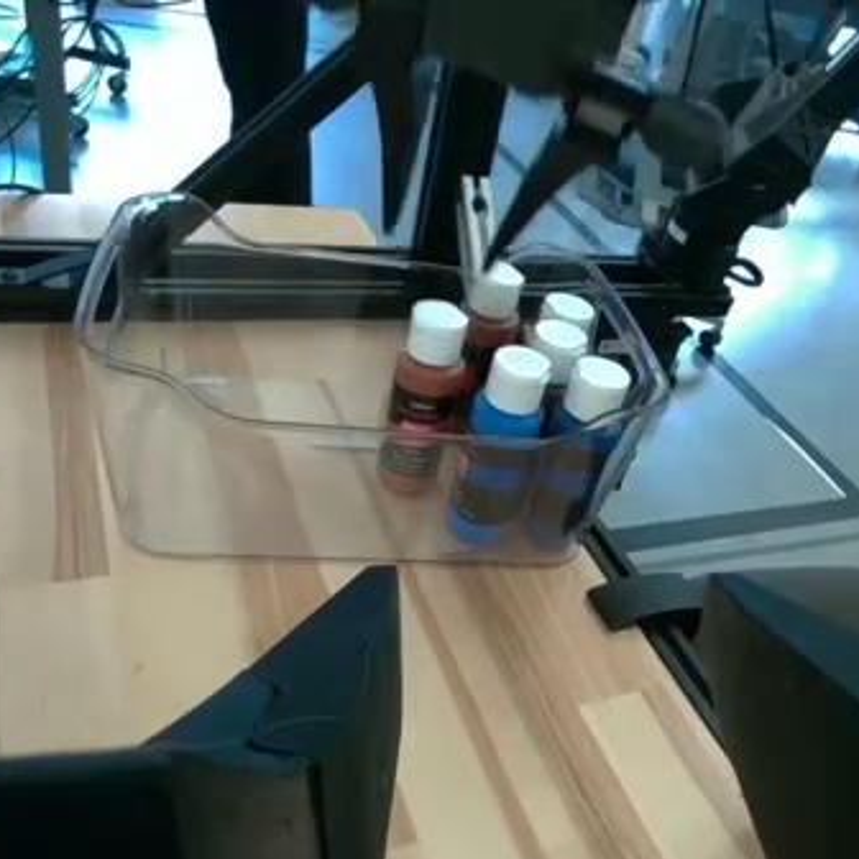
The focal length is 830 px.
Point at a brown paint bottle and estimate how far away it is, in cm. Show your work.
Position in the image: (428, 384)
Edge pixels: (405, 491), (447, 304)
Span in the image = √((447 - 405)² + (491 - 304)²) = 192 px
True span ≈ 9.2 cm
Depth = focal length × true span / span in the image = 830 × 9.2 / 192 = 39.8 cm
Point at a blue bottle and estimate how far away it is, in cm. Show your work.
Position in the image: (507, 410)
Edge pixels: (478, 542), (523, 348)
Span in the image = √((523 - 478)² + (542 - 348)²) = 199 px
True span ≈ 9.7 cm
Depth = focal length × true span / span in the image = 830 × 9.7 / 199 = 40.5 cm
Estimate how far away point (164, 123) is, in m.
2.841
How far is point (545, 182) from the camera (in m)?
0.342
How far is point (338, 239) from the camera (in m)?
0.674
